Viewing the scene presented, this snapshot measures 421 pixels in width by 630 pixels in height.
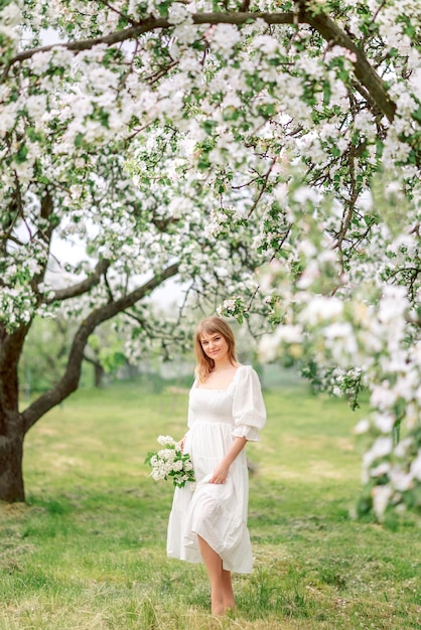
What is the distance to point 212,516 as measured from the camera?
5680mm

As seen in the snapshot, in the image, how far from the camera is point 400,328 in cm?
316

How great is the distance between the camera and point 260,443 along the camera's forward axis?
21.3 m

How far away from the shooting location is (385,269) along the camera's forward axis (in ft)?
22.4

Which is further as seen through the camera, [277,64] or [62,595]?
[62,595]

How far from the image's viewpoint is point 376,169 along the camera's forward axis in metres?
5.94

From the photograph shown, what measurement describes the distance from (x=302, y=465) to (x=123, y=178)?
10.1 metres

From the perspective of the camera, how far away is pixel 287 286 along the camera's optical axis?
357 centimetres

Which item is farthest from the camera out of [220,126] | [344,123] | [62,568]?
[62,568]

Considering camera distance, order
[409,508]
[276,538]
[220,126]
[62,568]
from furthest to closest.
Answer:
1. [276,538]
2. [62,568]
3. [220,126]
4. [409,508]

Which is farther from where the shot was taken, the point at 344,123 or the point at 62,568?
the point at 62,568

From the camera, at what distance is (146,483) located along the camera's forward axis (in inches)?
597

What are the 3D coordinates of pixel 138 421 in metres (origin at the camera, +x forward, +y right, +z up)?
(26.05, -2.50, -3.69)

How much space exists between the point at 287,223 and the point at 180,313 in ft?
16.5

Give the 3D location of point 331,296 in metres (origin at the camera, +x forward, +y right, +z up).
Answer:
(4.65, 0.75, 0.12)

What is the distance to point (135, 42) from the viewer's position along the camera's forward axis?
4.99 meters

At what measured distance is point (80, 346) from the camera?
11500 millimetres

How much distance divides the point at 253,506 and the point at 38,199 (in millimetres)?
6279

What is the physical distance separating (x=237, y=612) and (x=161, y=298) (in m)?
38.9

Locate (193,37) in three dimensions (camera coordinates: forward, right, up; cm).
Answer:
(452, -10, 167)

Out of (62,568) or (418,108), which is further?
(62,568)

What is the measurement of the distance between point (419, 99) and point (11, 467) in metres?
8.51

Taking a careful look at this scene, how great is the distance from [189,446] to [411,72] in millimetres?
3383
